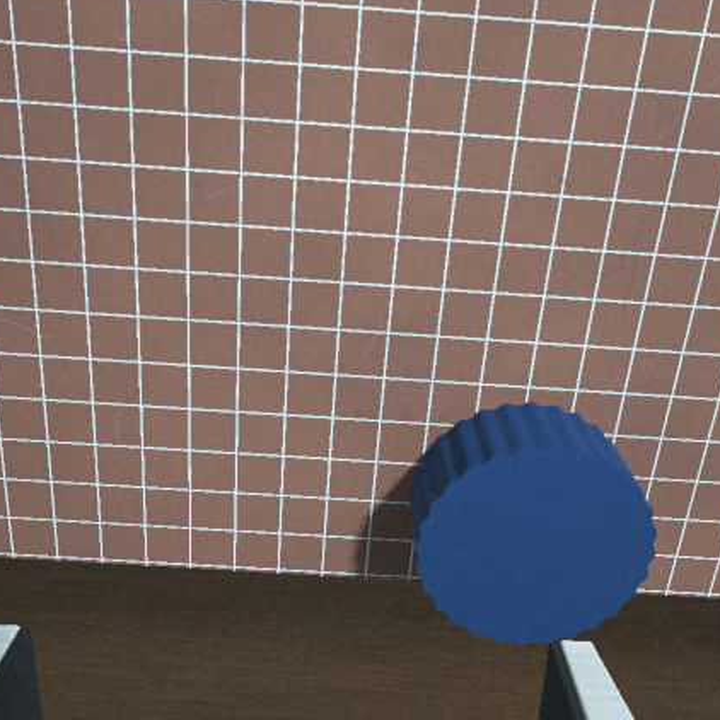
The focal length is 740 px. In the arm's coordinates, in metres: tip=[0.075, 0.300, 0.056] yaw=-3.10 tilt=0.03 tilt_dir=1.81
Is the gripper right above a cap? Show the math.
Cap: at (529, 524)
Where the gripper would land: (312, 476)
Gap right in the picture: about 0.044 m
Gap up in the picture: about 0.001 m
Picture right, in the arm's axes = (cos(yaw), sin(yaw)) = (cos(-3.10), sin(-3.10)) = (-0.999, -0.042)
Picture up, in the arm's axes = (-sin(yaw), cos(yaw)) = (0.042, -0.999)
Move = gap right * picture right + gap up * picture up = 0.044 * (-0.999, -0.042) + 0.001 * (0.042, -0.999) = (-0.044, -0.003) m
New position = tip + move = (0.075, 0.300) + (-0.044, -0.003) = (0.031, 0.297) m
Length of the move = sqrt((-0.044)^2 + (-0.003)^2) = 0.044 m
Lined up (within 0.02 m)? 0.044 >= 0.02, so no
